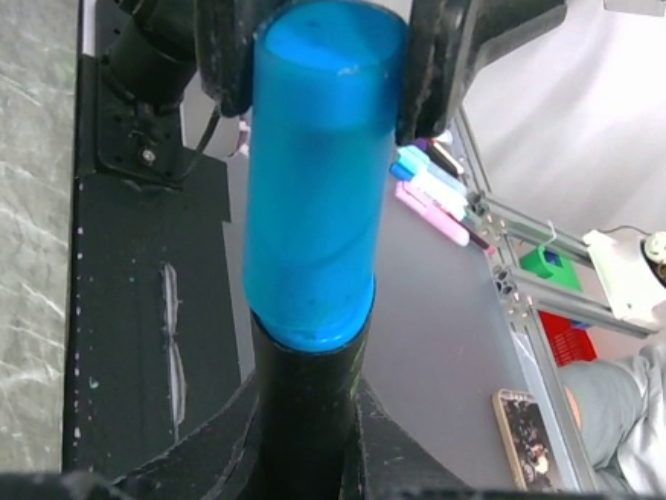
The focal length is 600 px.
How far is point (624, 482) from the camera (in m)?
0.92
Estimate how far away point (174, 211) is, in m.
0.47
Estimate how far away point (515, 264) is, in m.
0.81
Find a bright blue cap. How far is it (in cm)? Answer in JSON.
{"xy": [329, 54], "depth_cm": 5.5}
